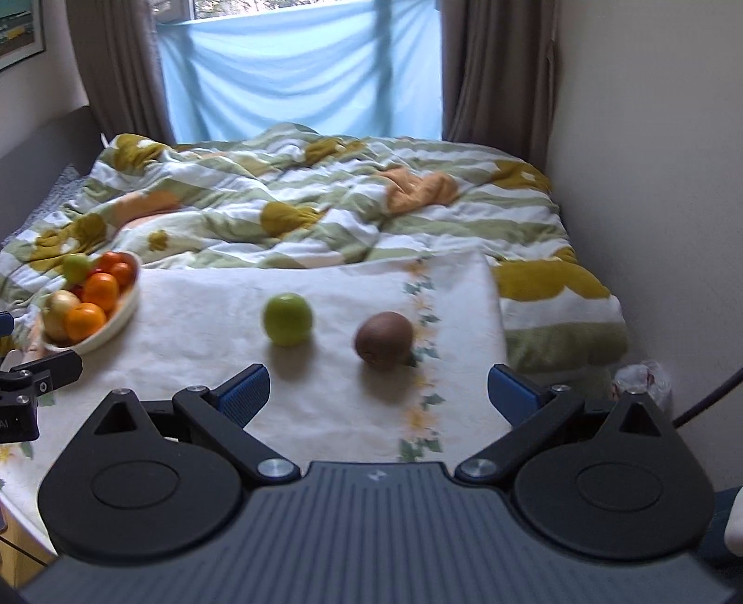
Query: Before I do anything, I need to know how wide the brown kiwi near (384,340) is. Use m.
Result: roughly 0.054 m
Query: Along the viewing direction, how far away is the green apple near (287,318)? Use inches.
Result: Around 12.5 in.
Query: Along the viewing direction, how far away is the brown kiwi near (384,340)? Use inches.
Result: Maybe 11.8 in.
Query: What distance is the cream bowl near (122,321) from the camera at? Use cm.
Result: It's 34.1 cm away.
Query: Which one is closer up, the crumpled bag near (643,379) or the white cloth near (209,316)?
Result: The white cloth.
